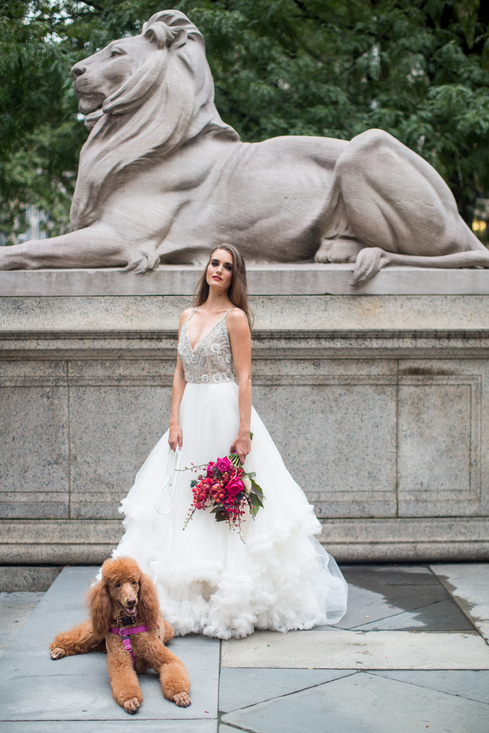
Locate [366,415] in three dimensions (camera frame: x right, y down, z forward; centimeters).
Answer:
(86, 35, 466)

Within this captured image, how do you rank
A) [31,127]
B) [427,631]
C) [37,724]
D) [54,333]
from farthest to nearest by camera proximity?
[31,127], [54,333], [427,631], [37,724]

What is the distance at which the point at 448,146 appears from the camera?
8.46 metres

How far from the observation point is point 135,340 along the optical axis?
14.7ft

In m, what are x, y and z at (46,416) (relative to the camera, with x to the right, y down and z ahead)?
(-1.38, 0.35, 4.61)

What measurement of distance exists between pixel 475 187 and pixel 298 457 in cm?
792

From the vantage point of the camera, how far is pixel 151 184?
4.81 meters

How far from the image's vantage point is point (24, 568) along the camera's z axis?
4.58 metres

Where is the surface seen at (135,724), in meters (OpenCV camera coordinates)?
(-0.44, 1.45, 2.66)

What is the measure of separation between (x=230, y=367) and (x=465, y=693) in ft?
6.29

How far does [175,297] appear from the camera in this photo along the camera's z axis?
457 centimetres

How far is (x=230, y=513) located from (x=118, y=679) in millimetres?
948

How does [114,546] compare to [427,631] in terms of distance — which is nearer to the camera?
[427,631]

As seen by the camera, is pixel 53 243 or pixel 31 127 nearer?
pixel 53 243

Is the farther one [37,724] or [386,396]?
[386,396]

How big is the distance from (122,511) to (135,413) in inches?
41.4

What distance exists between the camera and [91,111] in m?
4.98

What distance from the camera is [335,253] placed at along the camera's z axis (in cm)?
485

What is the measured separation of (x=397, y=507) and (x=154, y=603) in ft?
7.40

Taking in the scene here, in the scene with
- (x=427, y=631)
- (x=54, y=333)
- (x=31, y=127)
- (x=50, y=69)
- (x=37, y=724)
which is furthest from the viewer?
(x=31, y=127)

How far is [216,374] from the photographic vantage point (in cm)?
355

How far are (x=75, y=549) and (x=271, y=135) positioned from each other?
611 cm

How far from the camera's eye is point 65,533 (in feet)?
15.1
